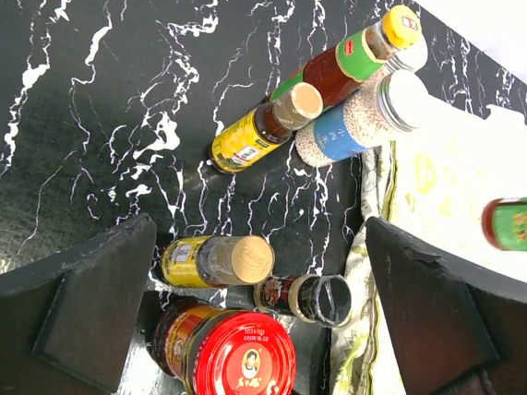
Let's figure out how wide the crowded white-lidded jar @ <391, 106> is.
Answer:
Around 5.5 centimetres, I'd say.
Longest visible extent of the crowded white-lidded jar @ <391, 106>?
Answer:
Approximately 15.4 centimetres.
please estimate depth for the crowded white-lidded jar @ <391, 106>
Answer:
The depth is 31.3 centimetres.
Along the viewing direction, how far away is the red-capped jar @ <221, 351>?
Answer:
It's about 20.8 centimetres away.
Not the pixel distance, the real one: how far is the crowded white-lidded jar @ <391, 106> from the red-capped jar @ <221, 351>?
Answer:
About 23.6 centimetres apart.
